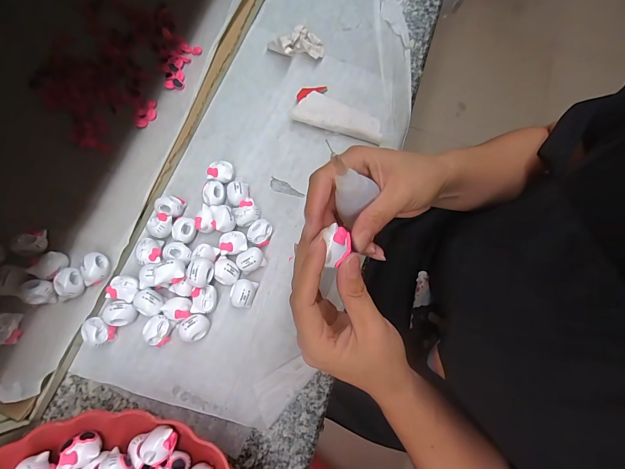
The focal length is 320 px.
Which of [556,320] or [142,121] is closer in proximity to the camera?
[556,320]

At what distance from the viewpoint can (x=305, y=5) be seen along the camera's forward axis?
40.4cm

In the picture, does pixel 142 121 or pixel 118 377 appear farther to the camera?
pixel 142 121

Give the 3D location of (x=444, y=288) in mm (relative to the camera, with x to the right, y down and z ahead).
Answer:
(121, 50, 290)

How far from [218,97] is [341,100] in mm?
138

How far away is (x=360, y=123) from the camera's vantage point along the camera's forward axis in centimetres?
34.8

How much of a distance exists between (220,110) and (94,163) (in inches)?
5.43

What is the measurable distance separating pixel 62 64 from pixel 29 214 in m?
0.175

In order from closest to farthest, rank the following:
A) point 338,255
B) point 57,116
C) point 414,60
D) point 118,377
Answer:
point 338,255 → point 118,377 → point 57,116 → point 414,60

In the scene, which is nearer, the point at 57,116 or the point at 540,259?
the point at 540,259

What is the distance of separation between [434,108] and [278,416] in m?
1.426

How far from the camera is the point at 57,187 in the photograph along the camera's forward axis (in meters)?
0.305

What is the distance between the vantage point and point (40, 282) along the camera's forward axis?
270 mm

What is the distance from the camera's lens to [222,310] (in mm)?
295

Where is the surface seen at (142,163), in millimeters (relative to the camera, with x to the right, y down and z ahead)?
(-168, -70, 314)

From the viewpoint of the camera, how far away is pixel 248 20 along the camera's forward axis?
37.8cm

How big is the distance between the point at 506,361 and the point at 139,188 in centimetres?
33.7

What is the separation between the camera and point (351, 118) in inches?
13.79

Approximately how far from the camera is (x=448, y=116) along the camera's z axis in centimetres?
139.2

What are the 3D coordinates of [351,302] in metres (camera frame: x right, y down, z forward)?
(0.024, 0.042, 0.197)

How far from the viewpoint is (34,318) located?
274mm

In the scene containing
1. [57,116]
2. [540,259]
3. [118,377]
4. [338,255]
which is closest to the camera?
[338,255]

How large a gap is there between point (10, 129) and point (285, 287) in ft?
1.054
